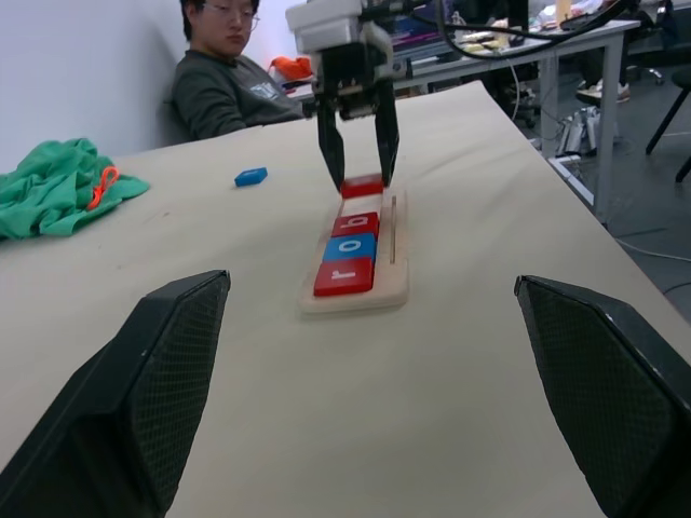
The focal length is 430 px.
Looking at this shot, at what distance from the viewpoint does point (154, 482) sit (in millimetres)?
64

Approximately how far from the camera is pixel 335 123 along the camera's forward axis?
0.315 m

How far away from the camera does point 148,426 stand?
6.2cm

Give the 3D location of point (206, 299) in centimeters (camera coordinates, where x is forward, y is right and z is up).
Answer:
(8.5, -2.8, -0.8)

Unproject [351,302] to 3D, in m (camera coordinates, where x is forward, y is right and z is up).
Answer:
(0.217, 0.003, -0.021)

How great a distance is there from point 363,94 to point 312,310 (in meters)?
0.158

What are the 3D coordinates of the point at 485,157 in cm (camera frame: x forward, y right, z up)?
(37.7, 12.4, 9.2)

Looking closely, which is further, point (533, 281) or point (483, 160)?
point (483, 160)

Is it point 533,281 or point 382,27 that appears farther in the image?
point 382,27

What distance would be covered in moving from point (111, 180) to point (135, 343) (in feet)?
1.807

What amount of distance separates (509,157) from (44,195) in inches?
19.52

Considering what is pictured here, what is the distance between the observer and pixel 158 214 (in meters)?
0.446

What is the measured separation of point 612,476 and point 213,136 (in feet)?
3.429

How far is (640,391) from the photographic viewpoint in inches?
2.42

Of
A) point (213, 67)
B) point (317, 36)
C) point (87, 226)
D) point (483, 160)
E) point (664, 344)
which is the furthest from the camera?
point (213, 67)

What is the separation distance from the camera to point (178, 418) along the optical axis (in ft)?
0.233

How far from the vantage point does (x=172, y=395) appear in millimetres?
68

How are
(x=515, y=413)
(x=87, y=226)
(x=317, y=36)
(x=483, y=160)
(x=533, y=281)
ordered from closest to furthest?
1. (x=533, y=281)
2. (x=515, y=413)
3. (x=317, y=36)
4. (x=483, y=160)
5. (x=87, y=226)

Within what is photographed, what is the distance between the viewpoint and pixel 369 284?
21.9 cm

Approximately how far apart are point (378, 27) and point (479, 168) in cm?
14.2

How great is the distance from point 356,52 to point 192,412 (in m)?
0.232

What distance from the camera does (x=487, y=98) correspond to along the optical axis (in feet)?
1.846

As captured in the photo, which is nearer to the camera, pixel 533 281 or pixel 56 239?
pixel 533 281
